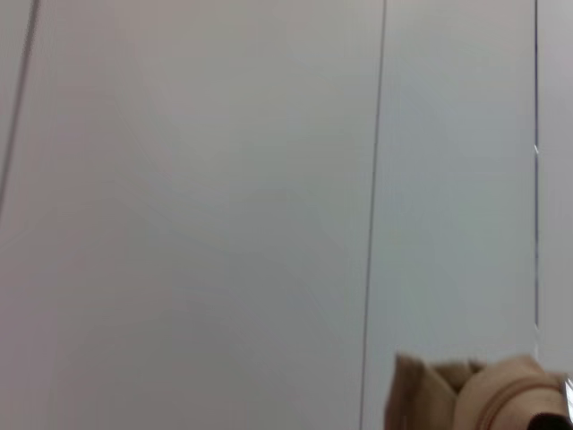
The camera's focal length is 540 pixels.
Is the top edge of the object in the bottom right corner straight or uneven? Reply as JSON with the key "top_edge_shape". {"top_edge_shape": "uneven"}
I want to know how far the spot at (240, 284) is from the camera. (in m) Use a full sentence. Relative to the camera, the spot at (240, 284) sits at a depth of 0.498 m.
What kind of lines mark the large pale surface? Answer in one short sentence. Thin, dark, roughly vertical lines run along it.
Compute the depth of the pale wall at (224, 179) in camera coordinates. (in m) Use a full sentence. Relative to the camera, the pale wall at (224, 179) sits at a depth of 0.524 m.
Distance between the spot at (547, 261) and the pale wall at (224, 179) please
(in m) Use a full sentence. The real-world distance between the spot at (547, 261) and the pale wall at (224, 179) is approximately 0.457 m.
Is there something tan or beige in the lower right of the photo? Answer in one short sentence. Yes, there is a tan object in the lower right.
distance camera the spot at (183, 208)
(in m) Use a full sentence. The depth of the spot at (183, 208) is 0.496 m.
